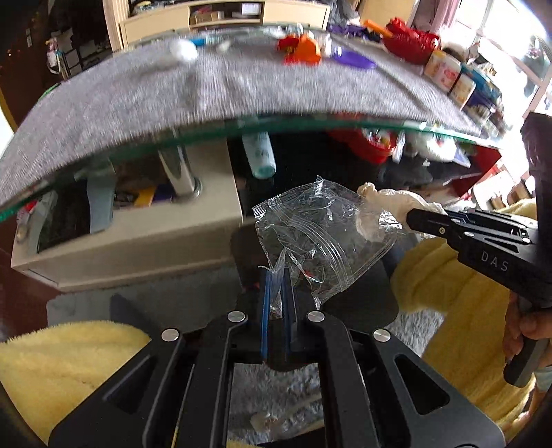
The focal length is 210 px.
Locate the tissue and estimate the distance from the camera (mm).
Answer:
(390, 203), 157 mm

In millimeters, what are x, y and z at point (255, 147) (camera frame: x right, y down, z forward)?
(-34, -115, 315)

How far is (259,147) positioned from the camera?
314 mm

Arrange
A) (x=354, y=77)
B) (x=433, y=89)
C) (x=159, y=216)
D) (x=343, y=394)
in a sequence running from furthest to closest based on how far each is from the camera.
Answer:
1. (x=433, y=89)
2. (x=159, y=216)
3. (x=354, y=77)
4. (x=343, y=394)

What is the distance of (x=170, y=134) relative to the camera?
0.446 feet

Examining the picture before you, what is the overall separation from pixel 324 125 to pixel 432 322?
63.2cm

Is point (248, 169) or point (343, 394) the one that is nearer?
point (343, 394)

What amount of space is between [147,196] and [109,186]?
0.284 feet

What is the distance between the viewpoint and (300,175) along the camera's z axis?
348 mm

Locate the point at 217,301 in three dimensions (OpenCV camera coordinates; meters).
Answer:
(-0.130, 0.173, 0.430)

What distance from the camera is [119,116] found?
0.465 feet

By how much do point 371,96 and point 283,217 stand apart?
17.6cm

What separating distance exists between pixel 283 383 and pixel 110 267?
430mm

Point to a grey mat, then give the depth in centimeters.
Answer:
[173,100], 15.4 centimeters

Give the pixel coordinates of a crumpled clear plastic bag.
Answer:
[317, 227]

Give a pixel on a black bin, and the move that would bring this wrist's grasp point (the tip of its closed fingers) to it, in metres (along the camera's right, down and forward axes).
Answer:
(355,307), offset (0.099, 0.072, 0.108)

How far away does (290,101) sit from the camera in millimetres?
163

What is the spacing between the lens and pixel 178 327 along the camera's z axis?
0.390 metres

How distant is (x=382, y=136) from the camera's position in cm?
36.6

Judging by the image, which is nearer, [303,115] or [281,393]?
[303,115]

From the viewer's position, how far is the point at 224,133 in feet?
0.490
